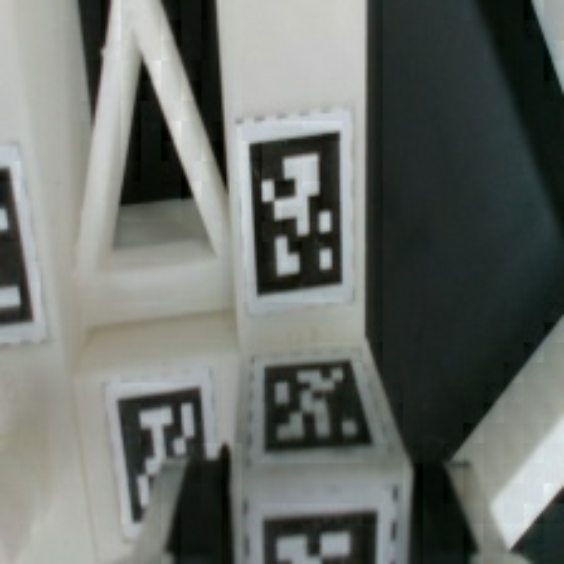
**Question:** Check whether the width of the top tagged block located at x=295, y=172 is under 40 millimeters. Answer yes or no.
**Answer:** yes

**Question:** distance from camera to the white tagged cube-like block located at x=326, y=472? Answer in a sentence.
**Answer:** It's about 70 millimeters away.

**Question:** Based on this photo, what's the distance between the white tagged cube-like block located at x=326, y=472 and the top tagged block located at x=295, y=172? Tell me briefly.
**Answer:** roughly 39 millimeters

